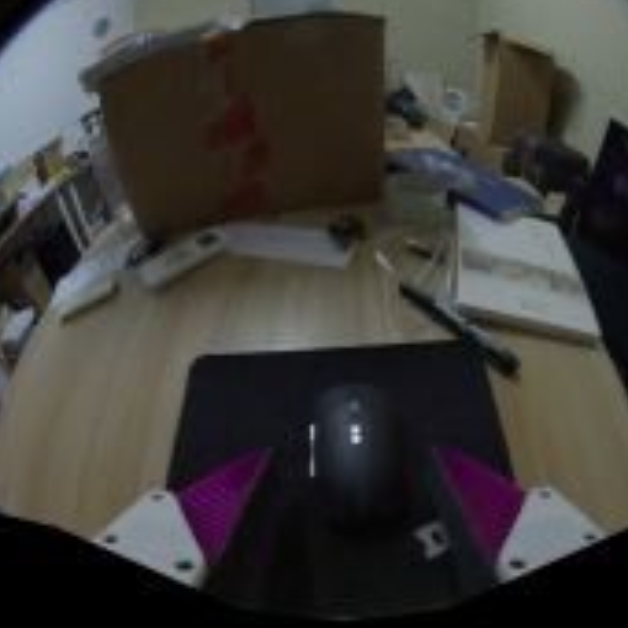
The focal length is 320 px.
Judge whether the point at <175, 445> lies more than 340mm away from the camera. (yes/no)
no

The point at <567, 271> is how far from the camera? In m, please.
0.307m from the camera.

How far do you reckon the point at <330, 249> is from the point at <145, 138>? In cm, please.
Somewhere around 32.0cm.

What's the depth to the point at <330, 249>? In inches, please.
About 15.7in.

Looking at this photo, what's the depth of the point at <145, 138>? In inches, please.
Maybe 14.4in.

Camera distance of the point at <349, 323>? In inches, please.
That's 12.1in.

